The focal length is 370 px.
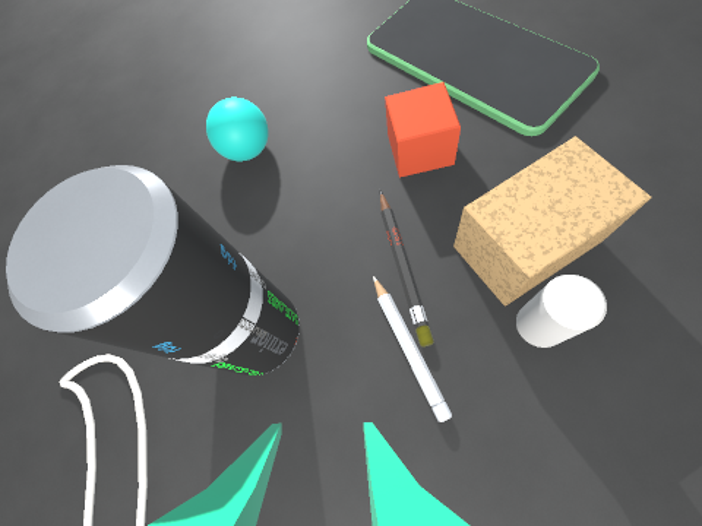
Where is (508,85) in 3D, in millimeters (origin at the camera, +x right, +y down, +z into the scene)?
(108, -123, 255)

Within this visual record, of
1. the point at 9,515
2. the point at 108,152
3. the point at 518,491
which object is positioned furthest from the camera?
the point at 108,152

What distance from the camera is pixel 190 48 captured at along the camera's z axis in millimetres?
337

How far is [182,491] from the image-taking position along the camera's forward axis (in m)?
0.20

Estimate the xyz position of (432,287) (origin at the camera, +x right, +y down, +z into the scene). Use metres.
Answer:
(0.048, 0.014, 0.218)

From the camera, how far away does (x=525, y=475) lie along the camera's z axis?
0.18 metres

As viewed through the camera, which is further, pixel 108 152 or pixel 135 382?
pixel 108 152

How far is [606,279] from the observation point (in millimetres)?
205

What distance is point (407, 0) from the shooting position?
31.6 cm

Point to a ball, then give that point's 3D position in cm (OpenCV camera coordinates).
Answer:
(237,129), at (-7.5, -8.9, 24.1)

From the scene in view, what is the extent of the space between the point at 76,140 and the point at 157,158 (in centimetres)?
8.9

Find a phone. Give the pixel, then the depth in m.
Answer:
(484, 62), 0.266 m

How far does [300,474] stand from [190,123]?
27.3cm

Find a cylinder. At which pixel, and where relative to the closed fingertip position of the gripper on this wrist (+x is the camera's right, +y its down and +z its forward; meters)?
(562, 311), offset (0.101, -0.048, 0.004)

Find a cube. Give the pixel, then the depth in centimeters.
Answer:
(421,129), 21.6 centimeters

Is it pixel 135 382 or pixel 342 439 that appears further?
pixel 135 382

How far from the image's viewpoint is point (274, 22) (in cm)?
33.3

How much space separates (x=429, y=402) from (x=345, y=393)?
0.04 metres

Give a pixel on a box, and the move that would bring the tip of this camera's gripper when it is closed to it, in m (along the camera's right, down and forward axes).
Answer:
(544, 218), offset (0.102, -0.090, 0.020)

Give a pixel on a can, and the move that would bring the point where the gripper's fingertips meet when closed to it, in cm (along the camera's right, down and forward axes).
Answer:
[145, 276], offset (-4.2, -6.5, -5.7)

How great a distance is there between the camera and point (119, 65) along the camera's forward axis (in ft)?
1.13

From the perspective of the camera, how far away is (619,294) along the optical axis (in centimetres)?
20.1

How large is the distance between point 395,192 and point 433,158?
1.26 inches
